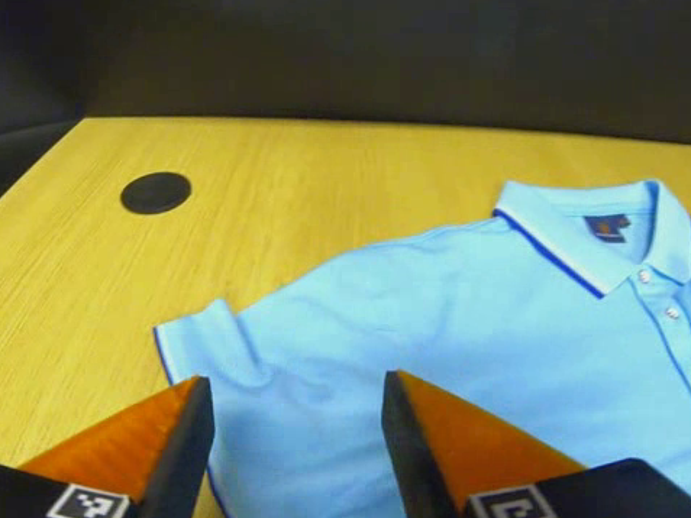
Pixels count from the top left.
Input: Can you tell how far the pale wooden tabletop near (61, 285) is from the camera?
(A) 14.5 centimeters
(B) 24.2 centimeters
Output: B
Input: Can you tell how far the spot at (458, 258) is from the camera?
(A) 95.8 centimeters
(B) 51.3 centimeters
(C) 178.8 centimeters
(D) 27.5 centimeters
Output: D
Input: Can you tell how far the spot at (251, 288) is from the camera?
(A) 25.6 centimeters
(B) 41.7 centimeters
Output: A
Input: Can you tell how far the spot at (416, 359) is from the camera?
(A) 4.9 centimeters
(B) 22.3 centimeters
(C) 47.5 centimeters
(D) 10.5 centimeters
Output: B
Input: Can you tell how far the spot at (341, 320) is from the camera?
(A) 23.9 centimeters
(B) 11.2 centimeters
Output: A
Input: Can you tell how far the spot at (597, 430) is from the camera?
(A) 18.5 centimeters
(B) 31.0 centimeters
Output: A
